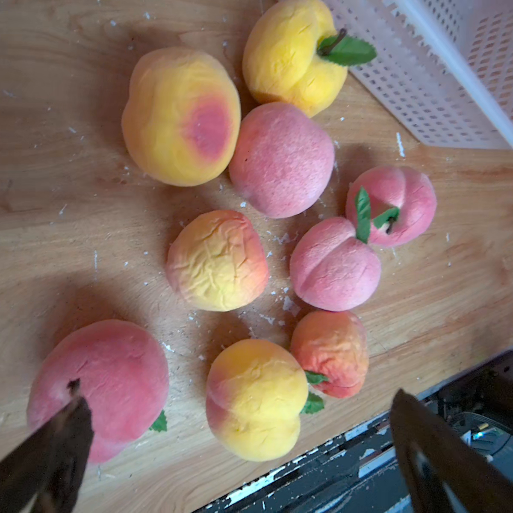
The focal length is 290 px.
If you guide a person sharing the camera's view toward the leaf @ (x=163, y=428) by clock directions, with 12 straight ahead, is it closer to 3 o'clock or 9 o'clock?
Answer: 9 o'clock
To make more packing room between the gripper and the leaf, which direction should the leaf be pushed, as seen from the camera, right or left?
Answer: left
